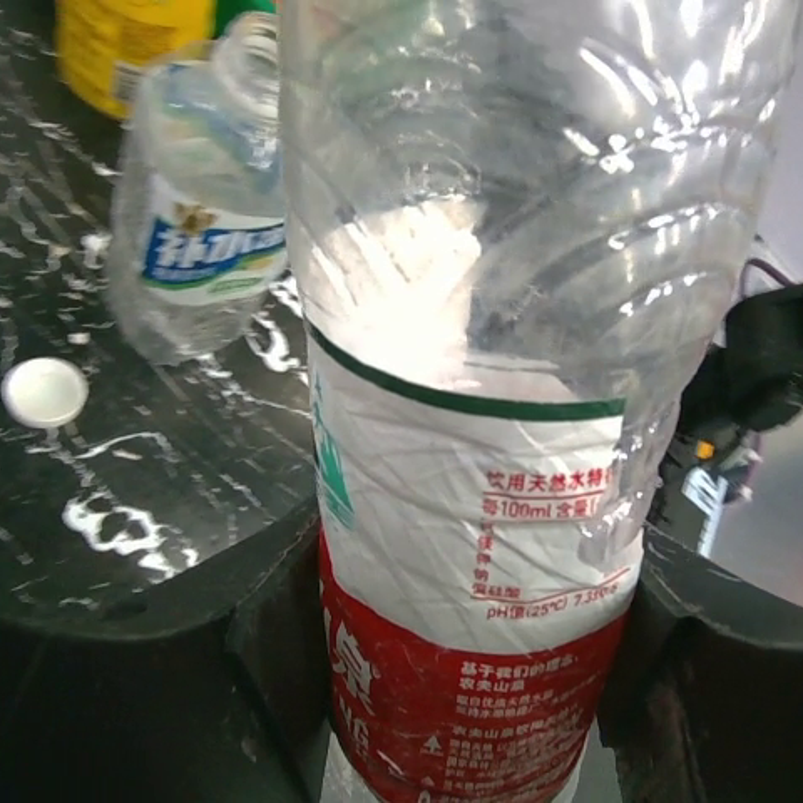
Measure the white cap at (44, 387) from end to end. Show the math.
True size ≈ 3.3 cm
Edges: (44, 358), (44, 429)
Size in the image = 429 - 358 = 71 px
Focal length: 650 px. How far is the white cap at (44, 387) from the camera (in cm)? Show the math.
Distance = focal length * true size / size in the image = 650 * 3.3 / 71 = 30.2 cm
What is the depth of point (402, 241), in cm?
6.5
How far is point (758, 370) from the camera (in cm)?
43.8
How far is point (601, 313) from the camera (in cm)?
6.4
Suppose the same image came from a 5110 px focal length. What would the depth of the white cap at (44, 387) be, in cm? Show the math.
Distance = focal length * true size / size in the image = 5110 * 3.3 / 71 = 237.5 cm
